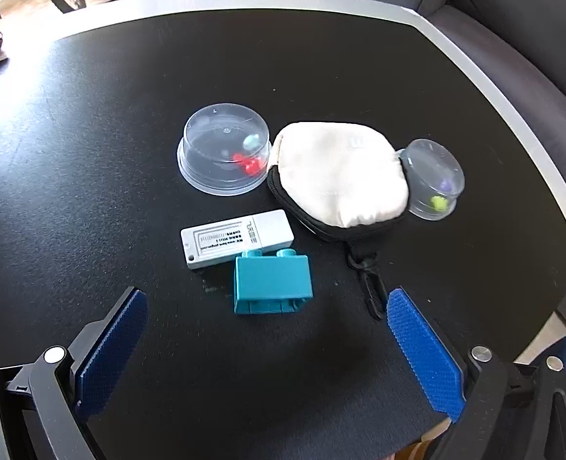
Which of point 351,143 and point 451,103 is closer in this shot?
point 351,143

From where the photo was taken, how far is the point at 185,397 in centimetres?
11.9

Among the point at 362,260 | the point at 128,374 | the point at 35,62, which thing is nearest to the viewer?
the point at 128,374

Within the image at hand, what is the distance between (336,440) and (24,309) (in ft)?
0.588

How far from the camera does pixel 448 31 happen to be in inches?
18.00

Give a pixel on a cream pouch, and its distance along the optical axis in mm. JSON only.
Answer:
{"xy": [336, 172], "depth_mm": 168}

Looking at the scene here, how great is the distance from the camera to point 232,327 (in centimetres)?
13.9

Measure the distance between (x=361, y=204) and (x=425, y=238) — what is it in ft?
0.196

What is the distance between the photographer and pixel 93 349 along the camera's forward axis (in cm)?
7.0

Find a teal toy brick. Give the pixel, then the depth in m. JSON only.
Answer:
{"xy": [273, 281], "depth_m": 0.121}

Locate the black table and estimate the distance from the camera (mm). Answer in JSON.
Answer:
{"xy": [71, 182], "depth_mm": 154}

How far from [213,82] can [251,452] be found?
250mm

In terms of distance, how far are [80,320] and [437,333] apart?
0.517ft

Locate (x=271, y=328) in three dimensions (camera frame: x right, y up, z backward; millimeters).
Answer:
(-6, -49, -142)

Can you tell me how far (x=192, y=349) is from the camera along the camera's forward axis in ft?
0.427

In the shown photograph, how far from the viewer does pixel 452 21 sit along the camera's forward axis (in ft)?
1.737

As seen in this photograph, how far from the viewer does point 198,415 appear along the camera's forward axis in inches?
4.57

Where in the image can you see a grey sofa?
(557, 26)

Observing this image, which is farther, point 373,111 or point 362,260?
point 373,111

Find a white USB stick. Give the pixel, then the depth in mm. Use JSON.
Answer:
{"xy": [238, 238], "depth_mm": 150}

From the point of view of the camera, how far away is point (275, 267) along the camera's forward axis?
124mm

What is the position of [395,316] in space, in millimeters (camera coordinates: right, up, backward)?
(44, -34, -109)
